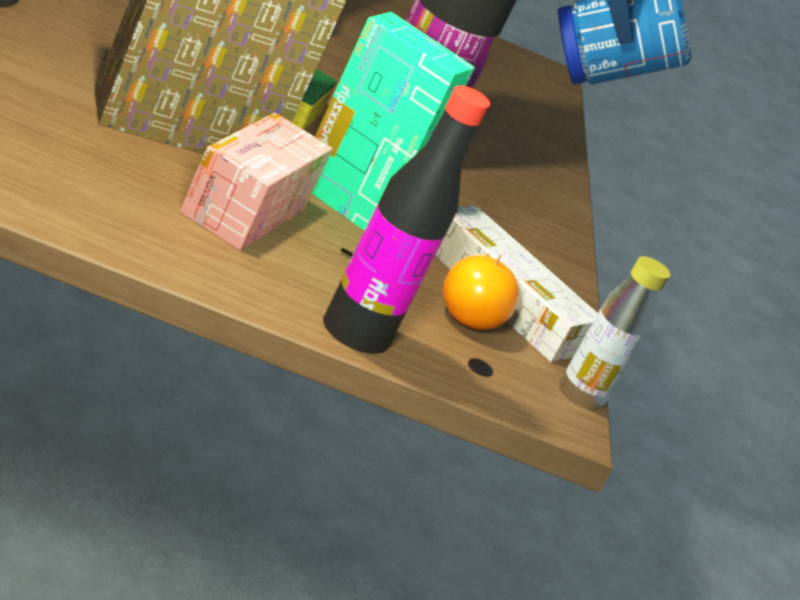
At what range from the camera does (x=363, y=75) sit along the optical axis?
1736 millimetres

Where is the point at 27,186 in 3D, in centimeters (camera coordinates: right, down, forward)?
(-30.3, -9.2, 159.6)

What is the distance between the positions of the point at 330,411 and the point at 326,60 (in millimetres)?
796

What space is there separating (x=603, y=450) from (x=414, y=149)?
1.042 feet

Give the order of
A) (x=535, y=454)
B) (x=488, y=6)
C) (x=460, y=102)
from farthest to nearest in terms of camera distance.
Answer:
(x=488, y=6) → (x=535, y=454) → (x=460, y=102)

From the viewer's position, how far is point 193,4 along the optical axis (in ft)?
5.526

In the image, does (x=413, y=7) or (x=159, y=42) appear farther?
(x=413, y=7)

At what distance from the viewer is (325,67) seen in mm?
2046

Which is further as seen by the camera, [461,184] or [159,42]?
[461,184]

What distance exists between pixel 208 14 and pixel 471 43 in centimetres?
28.5

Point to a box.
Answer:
(539, 290)

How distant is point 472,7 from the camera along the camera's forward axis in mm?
1835

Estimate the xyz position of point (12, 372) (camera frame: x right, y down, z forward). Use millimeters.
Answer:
(-496, 93, 2512)

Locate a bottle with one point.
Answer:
(614, 336)

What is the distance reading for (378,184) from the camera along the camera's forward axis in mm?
1756

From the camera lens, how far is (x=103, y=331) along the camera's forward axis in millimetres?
2676

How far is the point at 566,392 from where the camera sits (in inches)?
66.00

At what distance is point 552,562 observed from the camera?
8.739 feet

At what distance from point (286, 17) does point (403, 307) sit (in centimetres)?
29.8
